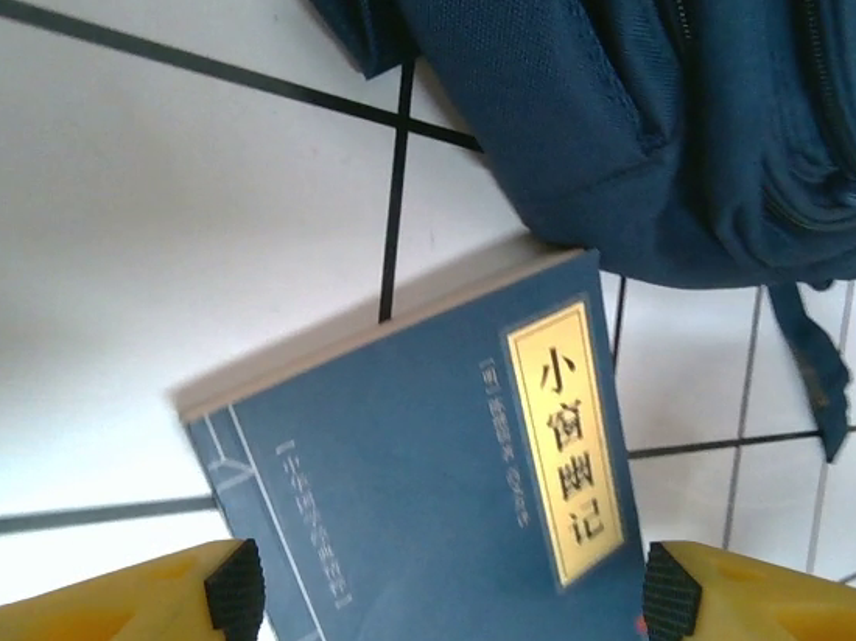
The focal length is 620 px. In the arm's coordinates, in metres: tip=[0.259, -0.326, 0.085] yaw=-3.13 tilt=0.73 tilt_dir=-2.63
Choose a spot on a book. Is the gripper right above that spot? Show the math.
Book: pixel (447, 500)
Going straight down, the gripper lands at: (279, 461)
Error right in the picture ≈ 0.049 m
Error up in the picture ≈ -0.022 m
Picture right, in the arm's axes = (cos(yaw), sin(yaw)) = (cos(-3.13), sin(-3.13)) = (-1.000, -0.012)
Picture up, in the arm's axes = (-sin(yaw), cos(yaw)) = (0.012, -1.000)
Move = error right × picture right + error up × picture up = 0.049 × (-1.000, -0.012) + (-0.022) × (0.012, -1.000) = (-0.049, 0.021) m
Goal = tip + move = (0.259, -0.326) + (-0.049, 0.021) = (0.210, -0.305) m
Distance to move = √((-0.049)² + 0.021²) = 0.053 m
Lined up (within 0.02 m)? 0.053 ≥ 0.02, so no
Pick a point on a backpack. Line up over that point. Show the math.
Backpack: pixel (696, 109)
Going straight down, the gripper lands at: (279, 461)
Error right in the picture ≈ 0.092 m
Error up in the picture ≈ 0.084 m
Picture right, in the arm's axes = (cos(yaw), sin(yaw)) = (cos(-3.13), sin(-3.13)) = (-1.000, -0.012)
Picture up, in the arm's axes = (-sin(yaw), cos(yaw)) = (0.012, -1.000)
Move = error right × picture right + error up × picture up = 0.092 × (-1.000, -0.012) + 0.084 × (0.012, -1.000) = (-0.091, -0.085) m
Goal = tip + move = (0.259, -0.326) + (-0.091, -0.085) = (0.168, -0.411) m
Distance to move = √((-0.091)² + (-0.085)²) = 0.125 m
Lined up before moving (within 0.02 m)? 0.125 ≥ 0.02, so no
